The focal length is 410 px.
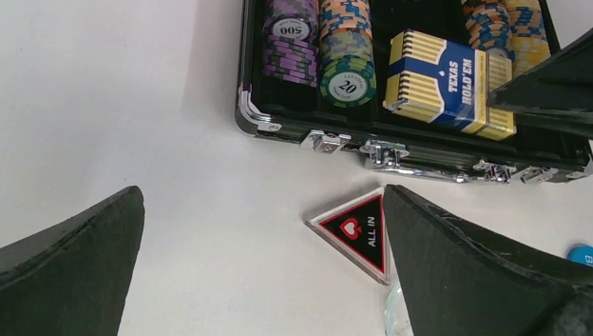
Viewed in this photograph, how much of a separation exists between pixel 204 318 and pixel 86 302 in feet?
0.491

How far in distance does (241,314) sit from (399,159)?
0.504ft

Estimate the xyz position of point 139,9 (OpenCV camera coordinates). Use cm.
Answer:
(-11.4, -11.5, 28.2)

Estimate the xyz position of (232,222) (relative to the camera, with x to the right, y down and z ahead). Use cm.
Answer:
(-4.2, 3.5, 26.2)

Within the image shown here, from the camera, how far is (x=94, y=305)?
0.105 meters

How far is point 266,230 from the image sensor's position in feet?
0.882

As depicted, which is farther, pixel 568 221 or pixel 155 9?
pixel 568 221

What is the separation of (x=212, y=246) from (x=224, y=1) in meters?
0.188

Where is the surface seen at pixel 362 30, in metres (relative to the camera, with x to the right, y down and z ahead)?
(0.046, -0.097, 0.289)

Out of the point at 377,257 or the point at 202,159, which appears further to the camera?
the point at 377,257

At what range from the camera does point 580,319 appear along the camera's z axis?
0.200ft

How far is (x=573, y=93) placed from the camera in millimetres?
280

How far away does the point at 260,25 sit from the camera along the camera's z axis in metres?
0.276

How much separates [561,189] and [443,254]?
0.344 m

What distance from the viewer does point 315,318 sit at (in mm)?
264

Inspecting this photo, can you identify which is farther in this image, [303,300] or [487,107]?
[487,107]

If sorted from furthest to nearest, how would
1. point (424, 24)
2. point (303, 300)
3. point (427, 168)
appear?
point (424, 24)
point (427, 168)
point (303, 300)

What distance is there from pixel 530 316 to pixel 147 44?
274 millimetres

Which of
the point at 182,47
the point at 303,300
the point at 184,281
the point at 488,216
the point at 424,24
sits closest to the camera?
the point at 184,281

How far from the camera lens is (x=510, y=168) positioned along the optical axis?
31.5 centimetres

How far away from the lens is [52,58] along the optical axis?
0.249m

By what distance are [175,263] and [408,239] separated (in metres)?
0.159

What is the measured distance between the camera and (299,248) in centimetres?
27.4
